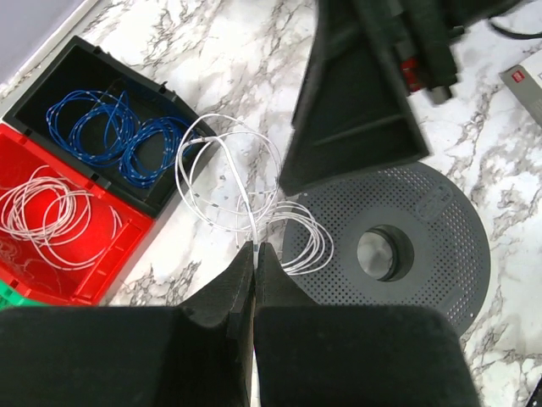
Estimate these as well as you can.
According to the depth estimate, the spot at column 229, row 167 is 16 inches from the camera.
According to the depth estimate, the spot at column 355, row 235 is 13 inches from the camera.
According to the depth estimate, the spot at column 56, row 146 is 13 inches from the camera.
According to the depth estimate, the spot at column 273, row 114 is 17 inches from the camera.
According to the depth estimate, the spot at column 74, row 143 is 16 inches from the camera.
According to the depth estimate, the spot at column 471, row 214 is 13 inches from the camera.
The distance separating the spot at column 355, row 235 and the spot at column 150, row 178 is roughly 10 inches.
